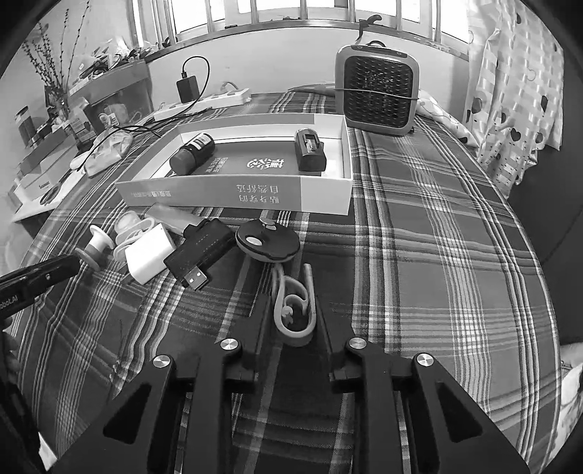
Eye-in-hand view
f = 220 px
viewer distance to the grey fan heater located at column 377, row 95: 0.23 m.
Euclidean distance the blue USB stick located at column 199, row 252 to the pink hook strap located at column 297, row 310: 0.08 m.
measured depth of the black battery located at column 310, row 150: 0.20 m.
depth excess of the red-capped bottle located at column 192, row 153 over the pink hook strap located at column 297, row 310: 0.10 m.
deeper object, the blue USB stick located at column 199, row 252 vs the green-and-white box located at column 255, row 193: The green-and-white box.
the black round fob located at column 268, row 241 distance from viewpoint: 0.13 m.
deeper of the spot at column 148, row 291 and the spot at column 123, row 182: The spot at column 123, row 182.
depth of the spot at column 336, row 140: 0.26 m.
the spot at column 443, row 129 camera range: 0.33 m.
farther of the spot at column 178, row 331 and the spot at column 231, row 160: The spot at column 231, row 160.
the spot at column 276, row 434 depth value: 0.08 m.
